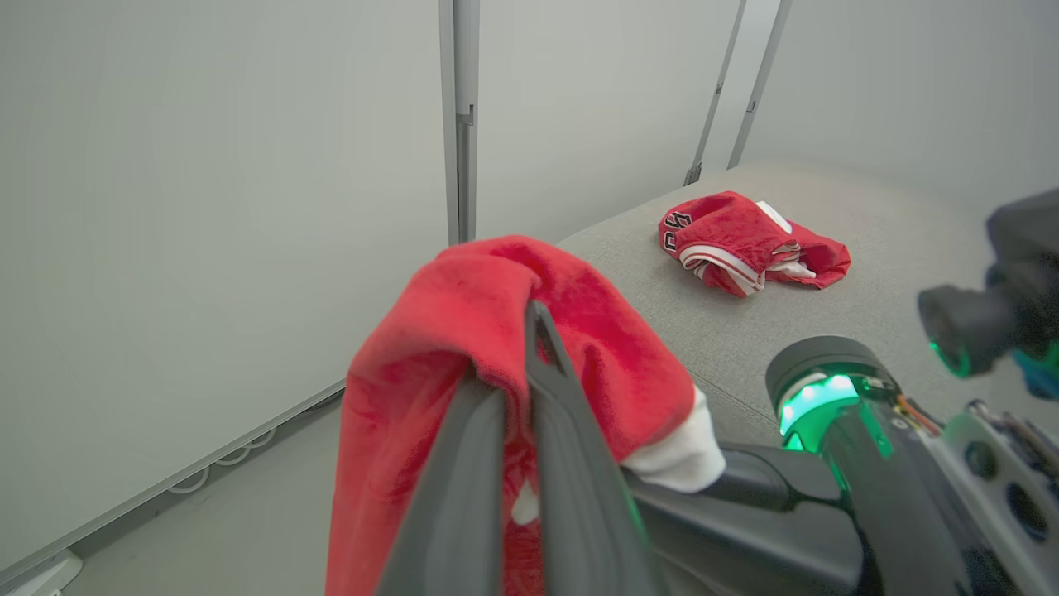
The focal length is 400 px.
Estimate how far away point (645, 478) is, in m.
0.094
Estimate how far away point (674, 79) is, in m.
1.111
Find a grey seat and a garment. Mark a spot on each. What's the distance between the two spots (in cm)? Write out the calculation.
Grey seat: at (917, 245), depth ≈ 64.3 cm
Garment: at (725, 234), depth ≈ 44.5 cm
Gap in the image plane ≈ 42.7 cm
Depth gap = 64.3 - 44.5 = 19.8 cm
Straight-line distance = √(gap in the image plane² + depth gap²) = √(42.7² + 19.8²) = 47.1 cm
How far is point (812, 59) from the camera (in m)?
1.127
